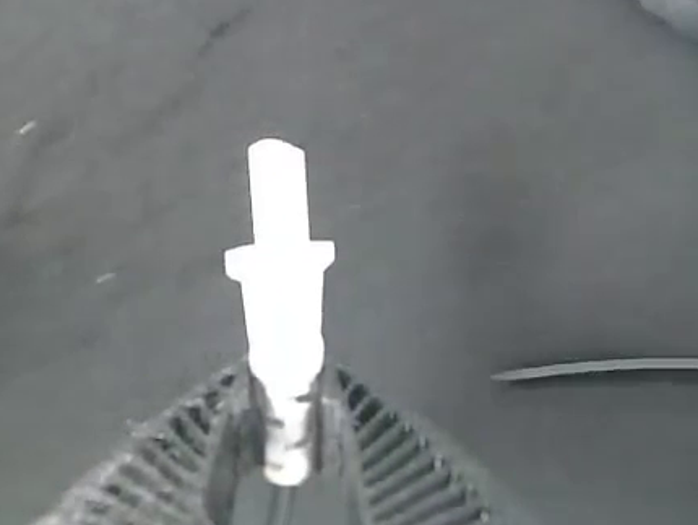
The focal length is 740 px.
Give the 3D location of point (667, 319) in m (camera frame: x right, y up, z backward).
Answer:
(0.080, -0.014, -0.187)

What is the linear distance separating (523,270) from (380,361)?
0.141ft

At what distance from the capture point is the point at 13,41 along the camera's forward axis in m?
0.193

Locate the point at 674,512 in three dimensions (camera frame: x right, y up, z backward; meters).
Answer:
(0.079, -0.061, -0.181)

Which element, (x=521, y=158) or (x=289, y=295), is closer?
(x=289, y=295)

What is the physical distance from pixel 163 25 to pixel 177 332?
3.18 inches

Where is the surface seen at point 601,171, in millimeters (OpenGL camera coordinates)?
(64, 23, -192)

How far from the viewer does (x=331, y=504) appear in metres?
0.180

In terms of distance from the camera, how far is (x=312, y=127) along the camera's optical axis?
19.3 cm

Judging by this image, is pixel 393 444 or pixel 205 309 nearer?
pixel 393 444

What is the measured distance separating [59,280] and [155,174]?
0.036 metres

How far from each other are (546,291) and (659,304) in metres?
0.028

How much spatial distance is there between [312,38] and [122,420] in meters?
0.110

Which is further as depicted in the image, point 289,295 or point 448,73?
point 448,73

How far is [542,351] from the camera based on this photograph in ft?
0.610

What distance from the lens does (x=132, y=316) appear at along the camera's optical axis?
0.609 ft

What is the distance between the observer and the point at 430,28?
0.643 feet

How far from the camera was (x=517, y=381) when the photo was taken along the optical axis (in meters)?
0.185

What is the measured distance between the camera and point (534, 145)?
0.193m

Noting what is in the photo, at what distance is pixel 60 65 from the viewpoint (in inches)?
7.60
